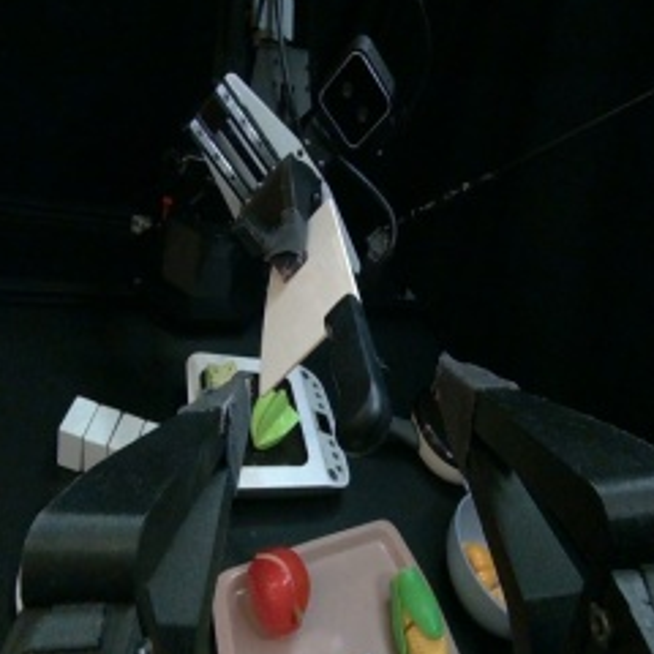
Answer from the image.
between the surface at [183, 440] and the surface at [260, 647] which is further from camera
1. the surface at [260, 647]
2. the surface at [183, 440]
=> 1
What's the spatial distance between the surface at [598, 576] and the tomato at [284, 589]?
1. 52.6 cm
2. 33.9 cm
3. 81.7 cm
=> 2
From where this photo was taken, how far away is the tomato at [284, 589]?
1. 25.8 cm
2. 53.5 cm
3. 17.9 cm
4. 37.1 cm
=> 4
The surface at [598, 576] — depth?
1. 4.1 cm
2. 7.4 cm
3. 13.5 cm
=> 2
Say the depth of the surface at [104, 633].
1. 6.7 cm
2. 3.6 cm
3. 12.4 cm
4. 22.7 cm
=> 1
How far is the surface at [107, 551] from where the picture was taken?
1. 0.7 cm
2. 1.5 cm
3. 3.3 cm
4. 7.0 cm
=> 4
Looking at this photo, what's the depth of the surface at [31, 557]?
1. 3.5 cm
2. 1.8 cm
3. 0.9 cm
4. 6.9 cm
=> 4
